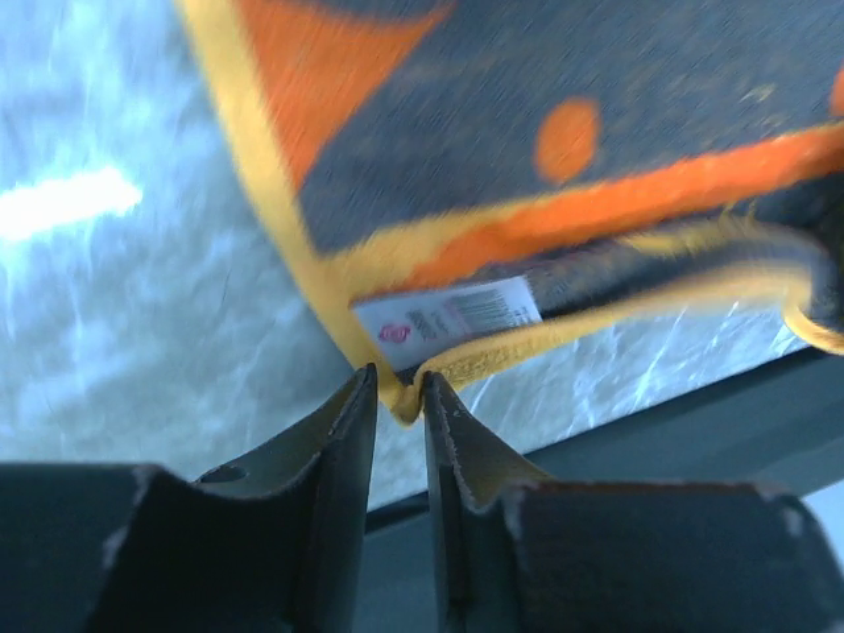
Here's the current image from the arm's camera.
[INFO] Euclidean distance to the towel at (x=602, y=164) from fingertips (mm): 82
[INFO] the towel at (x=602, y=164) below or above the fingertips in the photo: above
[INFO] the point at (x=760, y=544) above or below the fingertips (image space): below
